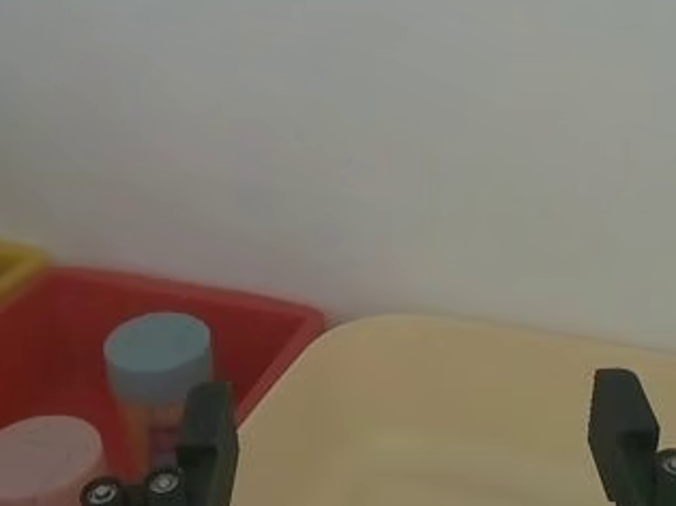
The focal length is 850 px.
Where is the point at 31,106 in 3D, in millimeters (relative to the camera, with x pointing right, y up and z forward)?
(-175, 84, 488)

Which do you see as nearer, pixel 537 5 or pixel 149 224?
pixel 537 5

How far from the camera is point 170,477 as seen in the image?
150 millimetres

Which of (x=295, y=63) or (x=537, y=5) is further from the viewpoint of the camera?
(x=295, y=63)

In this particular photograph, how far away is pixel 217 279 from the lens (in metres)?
0.492

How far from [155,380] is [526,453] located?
191mm

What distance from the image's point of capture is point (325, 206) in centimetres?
44.7

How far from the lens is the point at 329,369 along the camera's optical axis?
42.0 centimetres

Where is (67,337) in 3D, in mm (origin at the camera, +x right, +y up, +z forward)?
(-160, -50, 509)

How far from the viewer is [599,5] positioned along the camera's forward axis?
34.2 cm

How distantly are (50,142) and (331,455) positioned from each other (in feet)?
0.794

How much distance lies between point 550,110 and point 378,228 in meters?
0.112

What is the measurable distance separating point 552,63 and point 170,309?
0.249 metres

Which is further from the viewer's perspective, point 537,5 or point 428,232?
point 428,232

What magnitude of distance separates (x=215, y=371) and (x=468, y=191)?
0.588 feet

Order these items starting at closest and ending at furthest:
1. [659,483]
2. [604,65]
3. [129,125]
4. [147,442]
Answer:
[659,483] < [604,65] < [147,442] < [129,125]

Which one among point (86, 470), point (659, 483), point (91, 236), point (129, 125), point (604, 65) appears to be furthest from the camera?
point (91, 236)

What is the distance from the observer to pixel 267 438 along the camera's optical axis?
1.220ft

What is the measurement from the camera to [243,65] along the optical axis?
0.429 m

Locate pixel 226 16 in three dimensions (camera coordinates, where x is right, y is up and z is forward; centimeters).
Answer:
(-5.5, 11.8, 42.0)

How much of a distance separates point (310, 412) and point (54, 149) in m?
0.221

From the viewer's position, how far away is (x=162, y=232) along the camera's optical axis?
49.4 cm

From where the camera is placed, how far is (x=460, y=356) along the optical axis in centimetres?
42.7
